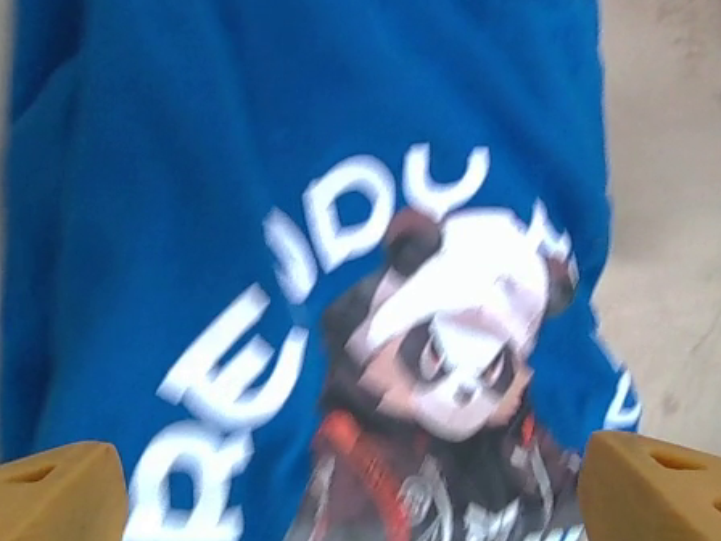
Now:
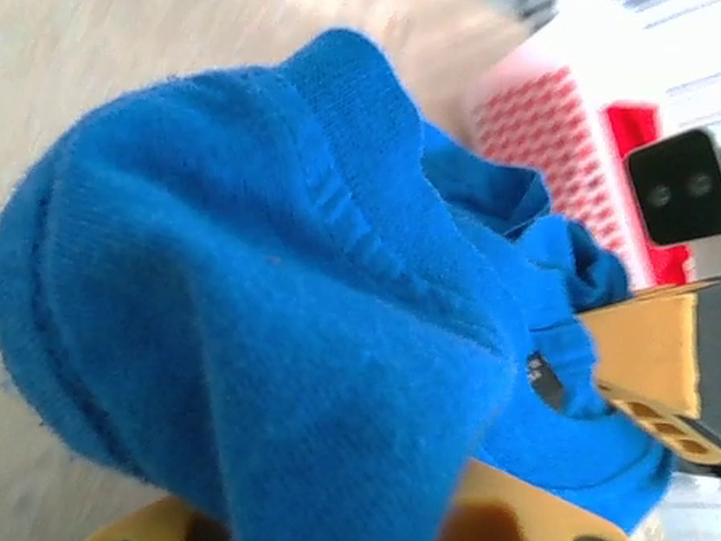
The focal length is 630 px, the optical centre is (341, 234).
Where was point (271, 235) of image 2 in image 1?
moved
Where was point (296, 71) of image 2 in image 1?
moved
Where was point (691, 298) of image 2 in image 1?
moved
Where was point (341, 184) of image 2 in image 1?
moved
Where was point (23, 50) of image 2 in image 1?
out of view
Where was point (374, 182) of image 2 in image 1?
moved
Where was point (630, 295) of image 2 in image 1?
moved
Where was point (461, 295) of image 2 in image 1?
moved
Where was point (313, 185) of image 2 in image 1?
moved
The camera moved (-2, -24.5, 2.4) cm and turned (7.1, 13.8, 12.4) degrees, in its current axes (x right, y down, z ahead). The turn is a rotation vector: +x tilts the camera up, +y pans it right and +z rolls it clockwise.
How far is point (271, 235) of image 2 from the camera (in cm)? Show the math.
Same point in image 1: it moved, so can't triangulate
Depth ~ 6.8 cm
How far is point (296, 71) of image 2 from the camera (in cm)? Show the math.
Same point in image 1: it moved, so can't triangulate
Depth ~ 7.4 cm
